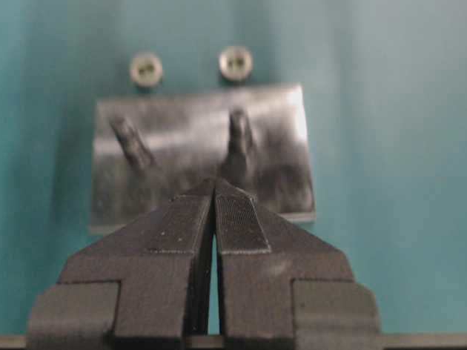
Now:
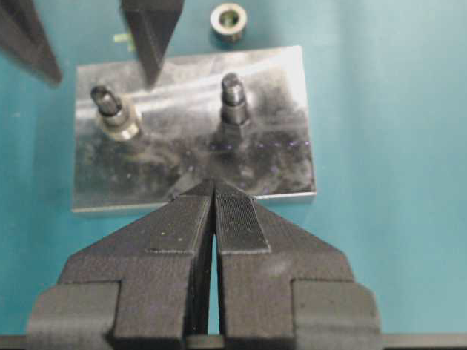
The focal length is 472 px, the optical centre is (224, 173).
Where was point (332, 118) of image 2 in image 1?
[330, 151]
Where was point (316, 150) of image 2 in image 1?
[316, 178]
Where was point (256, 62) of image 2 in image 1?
[260, 100]
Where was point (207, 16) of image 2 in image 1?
[215, 59]
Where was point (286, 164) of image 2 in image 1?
[288, 191]
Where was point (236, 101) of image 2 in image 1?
[242, 131]
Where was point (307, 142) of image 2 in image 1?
[307, 171]
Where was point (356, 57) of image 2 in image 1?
[352, 97]
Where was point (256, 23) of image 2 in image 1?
[260, 68]
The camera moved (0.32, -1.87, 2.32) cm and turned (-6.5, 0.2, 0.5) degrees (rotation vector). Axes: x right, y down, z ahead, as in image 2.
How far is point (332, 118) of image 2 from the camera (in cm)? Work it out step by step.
In image 1: (330, 151)
Lens distortion: small
Corrected for the turn = (330, 151) rotated by (6.5, -0.2, -0.5) degrees = (329, 96)
Disparity in y = 96 − 118 = -22 px
Pixels from centre = 96 − 173 = -77 px
Depth = (focal length × move down − pixels from centre × move ahead) ÷ disparity = (472 × (-1.87) − (-77) × 2.32) ÷ (-22) = (-882.64 − (-178.64)) ÷ (-22) = -704 ÷ (-22) = 32.0 cm
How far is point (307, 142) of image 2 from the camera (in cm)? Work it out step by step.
In image 1: (307, 171)
Lens distortion: small
Corrected for the turn = (307, 171) rotated by (6.5, -0.2, -0.5) degrees = (306, 116)
Disparity in y = 116 − 142 = -26 px
Pixels from centre = 116 − 173 = -57 px
Depth = (focal length × move down − pixels from centre × move ahead) ÷ disparity = (472 × (-1.87) − (-57) × 2.32) ÷ (-26) = (-882.64 − (-132.24)) ÷ (-26) = -750.4 ÷ (-26) = 28.9 cm
